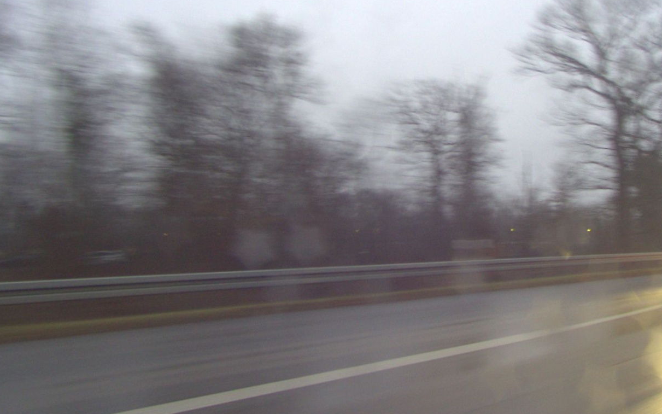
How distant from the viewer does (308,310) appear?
1011 centimetres

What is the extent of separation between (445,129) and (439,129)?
1225 mm

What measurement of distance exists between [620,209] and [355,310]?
39.0 meters

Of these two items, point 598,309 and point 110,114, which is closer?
point 598,309

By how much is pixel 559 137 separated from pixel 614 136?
4.09 metres

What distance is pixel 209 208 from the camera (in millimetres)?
23440

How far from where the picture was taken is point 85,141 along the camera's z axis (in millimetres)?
37184

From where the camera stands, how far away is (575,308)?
980 cm

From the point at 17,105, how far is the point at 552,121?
3872cm

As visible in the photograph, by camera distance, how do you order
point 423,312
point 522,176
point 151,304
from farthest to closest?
point 522,176 > point 151,304 > point 423,312

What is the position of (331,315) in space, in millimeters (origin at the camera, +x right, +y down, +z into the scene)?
(38, 1831, 9545)

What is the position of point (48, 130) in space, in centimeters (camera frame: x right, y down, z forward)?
(-1750, -453, 3686)

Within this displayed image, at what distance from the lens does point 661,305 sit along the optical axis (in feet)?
33.4

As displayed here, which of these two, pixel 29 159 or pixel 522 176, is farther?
pixel 522 176

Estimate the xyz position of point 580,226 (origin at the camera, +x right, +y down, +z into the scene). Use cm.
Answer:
(2727, 200, 5624)

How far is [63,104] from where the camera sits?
3654 centimetres

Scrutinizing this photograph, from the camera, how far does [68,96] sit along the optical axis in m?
36.5

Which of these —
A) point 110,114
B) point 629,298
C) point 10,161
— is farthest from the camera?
point 110,114

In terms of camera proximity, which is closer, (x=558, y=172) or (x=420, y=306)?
(x=420, y=306)

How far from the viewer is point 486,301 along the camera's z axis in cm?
1111

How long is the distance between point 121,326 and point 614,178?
125 feet

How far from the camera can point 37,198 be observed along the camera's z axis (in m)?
36.9

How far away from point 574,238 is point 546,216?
11.6 ft
